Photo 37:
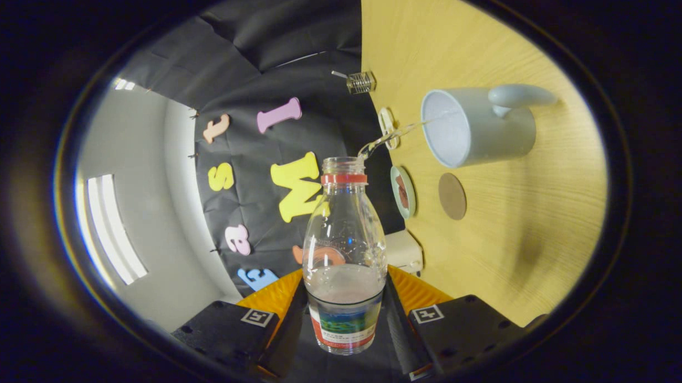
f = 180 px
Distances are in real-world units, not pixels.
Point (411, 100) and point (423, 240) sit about 54.3 cm from each other.
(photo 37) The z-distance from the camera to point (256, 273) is 103.8 cm.
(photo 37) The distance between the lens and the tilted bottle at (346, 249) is 9.8 cm.
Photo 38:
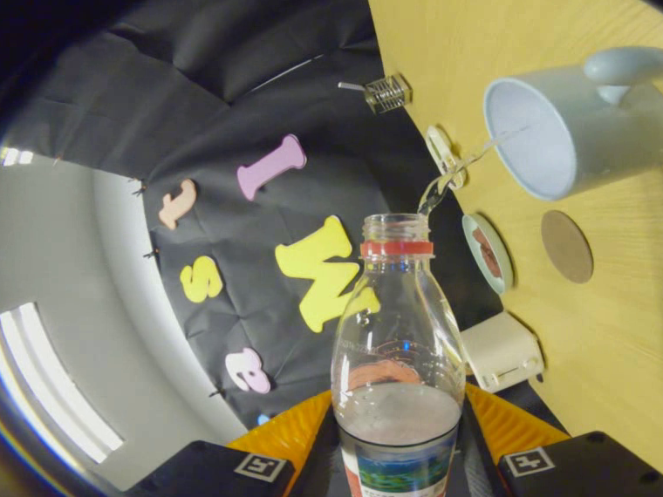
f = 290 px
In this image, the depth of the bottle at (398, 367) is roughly 8.9 cm.
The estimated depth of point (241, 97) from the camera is 98.1 cm.
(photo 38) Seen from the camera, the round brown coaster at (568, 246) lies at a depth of 25.9 cm.
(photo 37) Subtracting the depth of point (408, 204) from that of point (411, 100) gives -20.2 cm.
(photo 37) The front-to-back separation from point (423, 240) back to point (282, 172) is 29.3 cm.
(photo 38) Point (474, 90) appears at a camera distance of 29.8 cm.
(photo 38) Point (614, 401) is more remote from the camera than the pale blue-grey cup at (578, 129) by 12.2 cm.
